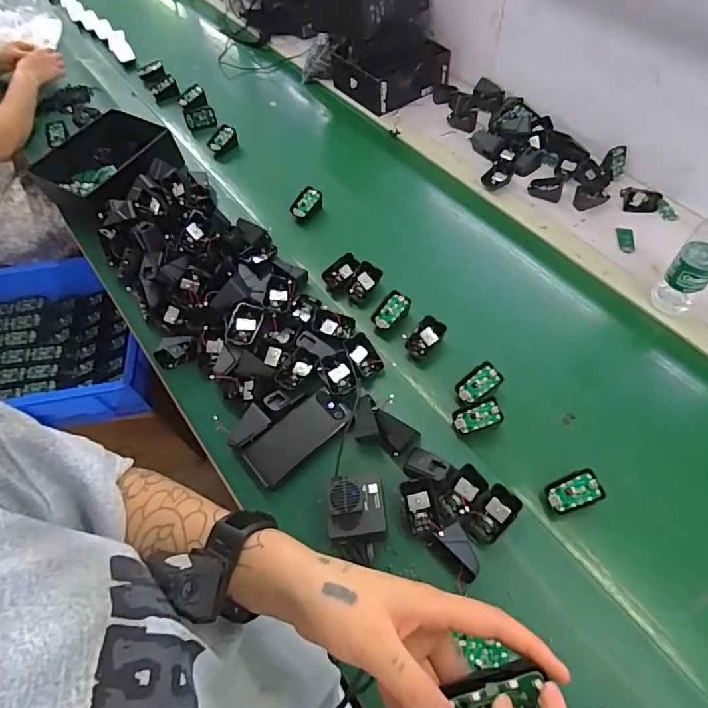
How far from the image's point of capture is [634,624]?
568 mm

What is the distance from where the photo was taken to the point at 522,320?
78.0cm

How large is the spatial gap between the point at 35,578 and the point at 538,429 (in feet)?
2.07

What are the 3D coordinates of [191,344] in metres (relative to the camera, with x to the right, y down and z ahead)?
(-0.261, -0.019, 0.808)

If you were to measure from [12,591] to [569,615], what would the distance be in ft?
1.93

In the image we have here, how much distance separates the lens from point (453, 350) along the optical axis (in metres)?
0.78

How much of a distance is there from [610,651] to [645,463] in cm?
24.0

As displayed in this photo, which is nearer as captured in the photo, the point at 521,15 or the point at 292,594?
the point at 292,594

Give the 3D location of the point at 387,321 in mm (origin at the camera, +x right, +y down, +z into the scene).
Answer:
(59, -57, 800)

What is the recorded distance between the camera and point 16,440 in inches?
11.77

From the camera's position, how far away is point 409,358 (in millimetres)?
785

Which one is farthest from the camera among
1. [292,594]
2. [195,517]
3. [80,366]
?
[80,366]

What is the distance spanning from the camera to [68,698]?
21.5 centimetres

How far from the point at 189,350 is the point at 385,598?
615 millimetres

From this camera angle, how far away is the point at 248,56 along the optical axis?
135.9cm

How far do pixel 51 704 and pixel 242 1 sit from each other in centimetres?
165.7

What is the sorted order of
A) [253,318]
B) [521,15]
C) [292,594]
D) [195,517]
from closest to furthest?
[292,594], [195,517], [253,318], [521,15]

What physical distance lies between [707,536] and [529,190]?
2.271ft

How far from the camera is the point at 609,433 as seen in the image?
26.89 inches

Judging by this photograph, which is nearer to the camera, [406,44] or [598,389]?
[598,389]

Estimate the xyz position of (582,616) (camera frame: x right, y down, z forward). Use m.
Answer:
(0.279, 0.317, 0.584)

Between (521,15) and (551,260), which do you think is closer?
(551,260)

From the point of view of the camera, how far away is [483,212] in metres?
0.95
